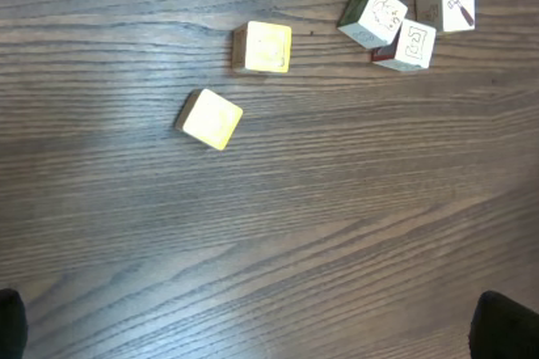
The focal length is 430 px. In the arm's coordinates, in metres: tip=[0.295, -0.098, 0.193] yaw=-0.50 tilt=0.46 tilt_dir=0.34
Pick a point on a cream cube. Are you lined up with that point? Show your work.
Cream cube: pixel (445, 7)
Where the gripper would land: (145, 177)
Error right in the picture: about 0.211 m
Error up in the picture: about 0.121 m
Picture right, in the arm's axes = (cos(yaw), sin(yaw)) = (cos(-0.50), sin(-0.50)) = (0.878, -0.479)
Picture up, in the arm's axes = (-sin(yaw), cos(yaw)) = (0.479, 0.878)
Move = error right * picture right + error up * picture up = 0.211 * (0.878, -0.479) + 0.121 * (0.479, 0.878) = (0.243, 0.005) m
Target = tip + move = (0.295, -0.098) + (0.243, 0.005) = (0.538, -0.093) m
Distance to move = sqrt(0.243^2 + 0.005^2) = 0.243 m
Lined up (within 0.02 m)? 0.243 >= 0.02, so no
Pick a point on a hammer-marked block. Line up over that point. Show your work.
Hammer-marked block: pixel (261, 38)
Where the gripper would land: (145, 177)
Error right in the picture: about 0.069 m
Error up in the picture: about 0.090 m
Picture right, in the arm's axes = (cos(yaw), sin(yaw)) = (cos(-0.50), sin(-0.50)) = (0.878, -0.479)
Picture up, in the arm's axes = (-sin(yaw), cos(yaw)) = (0.479, 0.878)
Move = error right * picture right + error up * picture up = 0.069 * (0.878, -0.479) + 0.090 * (0.479, 0.878) = (0.104, 0.046) m
Target = tip + move = (0.295, -0.098) + (0.104, 0.046) = (0.399, -0.052) m
Distance to move = sqrt(0.104^2 + 0.046^2) = 0.114 m
Lined up before the move (within 0.02 m)? 0.114 >= 0.02, so no
